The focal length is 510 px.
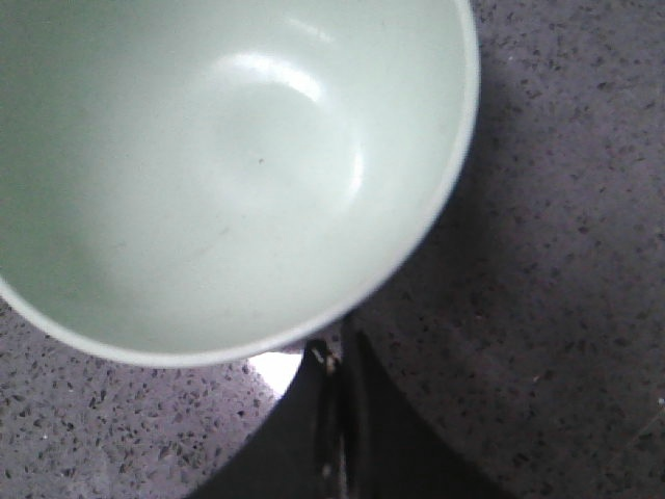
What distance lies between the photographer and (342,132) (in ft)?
0.559

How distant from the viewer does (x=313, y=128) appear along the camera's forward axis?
173 mm

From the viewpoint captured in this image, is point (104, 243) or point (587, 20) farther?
point (587, 20)

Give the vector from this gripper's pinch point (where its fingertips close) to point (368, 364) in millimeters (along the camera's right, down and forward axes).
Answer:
(4, -8, -19)

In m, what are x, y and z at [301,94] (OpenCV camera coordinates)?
(-0.009, -0.049, 0.175)

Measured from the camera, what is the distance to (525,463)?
0.147 meters

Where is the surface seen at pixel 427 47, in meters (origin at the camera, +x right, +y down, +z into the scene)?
(0.025, -0.047, 0.129)

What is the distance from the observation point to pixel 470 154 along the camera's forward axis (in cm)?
16.8

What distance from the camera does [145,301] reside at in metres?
0.140

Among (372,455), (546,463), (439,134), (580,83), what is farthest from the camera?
(580,83)

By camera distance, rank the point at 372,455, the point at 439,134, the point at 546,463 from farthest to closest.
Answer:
the point at 546,463
the point at 439,134
the point at 372,455

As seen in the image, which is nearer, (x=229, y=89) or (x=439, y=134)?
(x=439, y=134)

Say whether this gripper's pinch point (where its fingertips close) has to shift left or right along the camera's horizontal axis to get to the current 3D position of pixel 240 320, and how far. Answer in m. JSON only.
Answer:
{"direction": "left", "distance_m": 0.026}

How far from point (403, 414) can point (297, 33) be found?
0.132 m

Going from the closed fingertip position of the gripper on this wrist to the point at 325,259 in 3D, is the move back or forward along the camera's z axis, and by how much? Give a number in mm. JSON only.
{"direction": "forward", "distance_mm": 37}

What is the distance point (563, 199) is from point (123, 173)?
141 mm

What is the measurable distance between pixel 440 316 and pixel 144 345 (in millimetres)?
87

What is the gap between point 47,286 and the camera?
0.125m

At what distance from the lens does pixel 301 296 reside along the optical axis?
0.137 meters

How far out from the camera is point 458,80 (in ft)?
0.376

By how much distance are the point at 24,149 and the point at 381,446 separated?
0.131 meters

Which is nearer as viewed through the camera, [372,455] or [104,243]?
[372,455]

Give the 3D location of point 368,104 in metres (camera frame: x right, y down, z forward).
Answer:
(0.012, -0.042, 0.162)

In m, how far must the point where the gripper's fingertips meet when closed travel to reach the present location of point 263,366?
0.053

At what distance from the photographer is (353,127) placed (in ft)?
0.553

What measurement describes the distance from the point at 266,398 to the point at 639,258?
0.396 feet

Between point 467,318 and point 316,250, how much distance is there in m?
0.051
